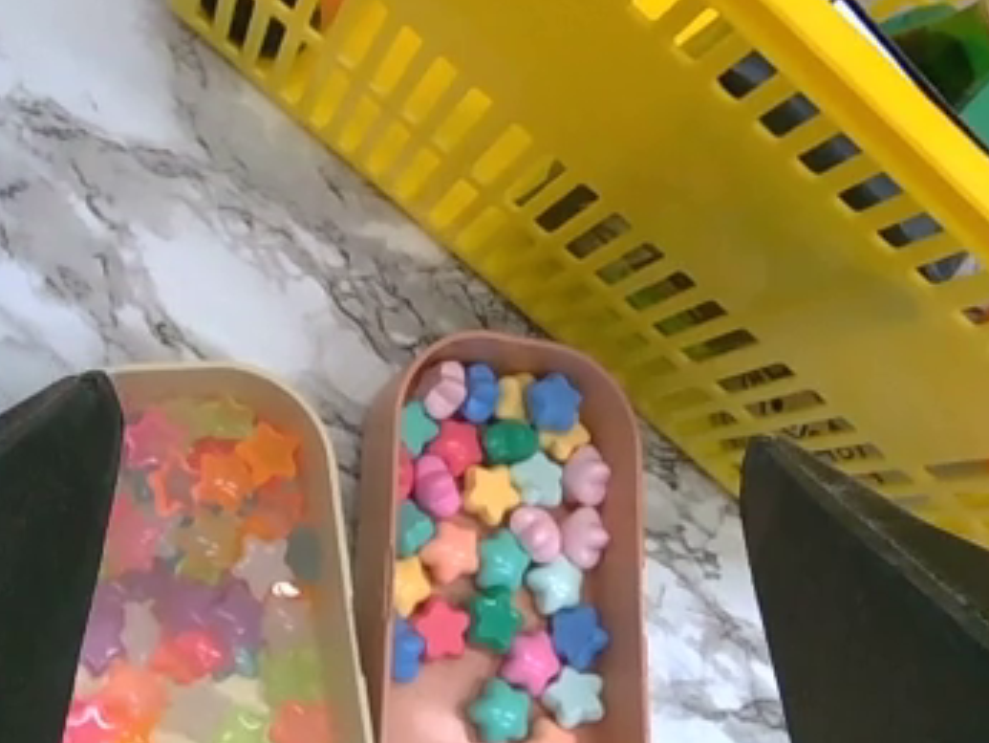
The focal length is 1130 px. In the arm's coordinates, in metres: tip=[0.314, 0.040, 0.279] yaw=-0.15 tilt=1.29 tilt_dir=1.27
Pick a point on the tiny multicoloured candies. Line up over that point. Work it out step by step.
Tiny multicoloured candies: pixel (494, 626)
Spot straight below the gripper: (100, 646)
Offset right in the image ~ 0.135 m
Offset up in the image ~ 0.010 m
Image right, in the arm's axes = (cos(yaw), sin(yaw)) = (cos(-0.15), sin(-0.15)) = (0.989, -0.149)
Image up, in the arm's axes = (-sin(yaw), cos(yaw)) = (0.149, 0.989)
Move = offset right * image right + offset up * image up = 0.135 * (0.989, -0.149) + 0.010 * (0.149, 0.989) = (0.135, -0.010) m
Goal = tip + move = (0.314, 0.040) + (0.135, -0.010) = (0.449, 0.030) m
Distance to move = sqrt(0.135**2 + (-0.010)**2) = 0.135 m
Lined up before moving (within 0.02 m)? 0.135 >= 0.02, so no
